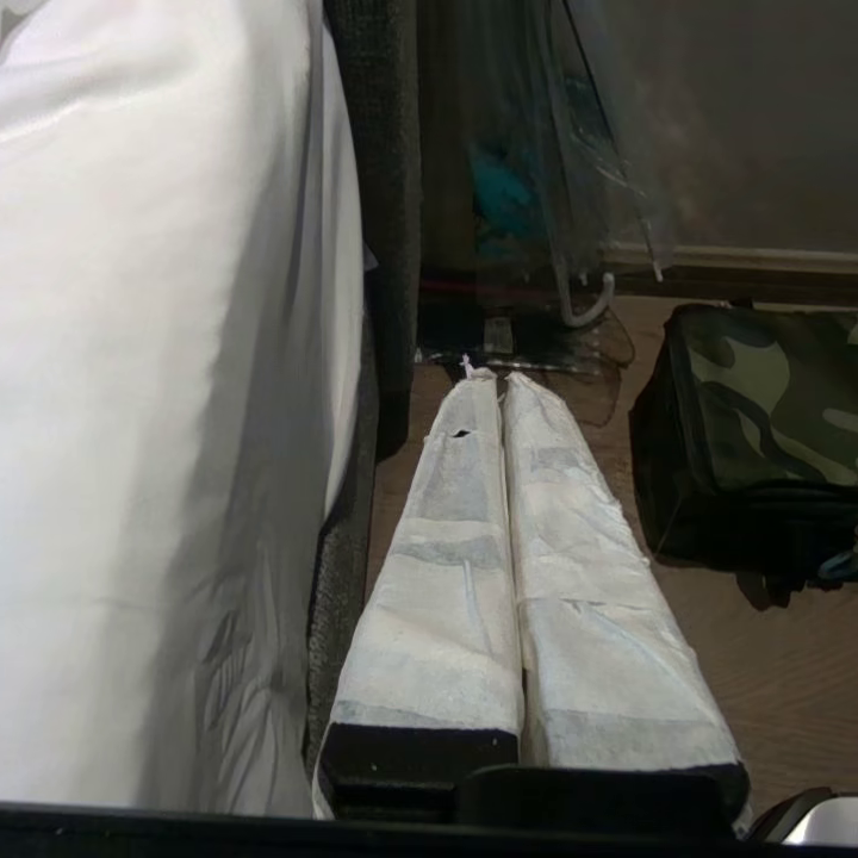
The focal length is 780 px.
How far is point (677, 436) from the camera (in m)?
0.71
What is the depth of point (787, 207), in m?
0.85
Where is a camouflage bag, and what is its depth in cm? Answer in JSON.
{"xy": [839, 439], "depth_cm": 68.1}
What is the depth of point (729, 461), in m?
0.68
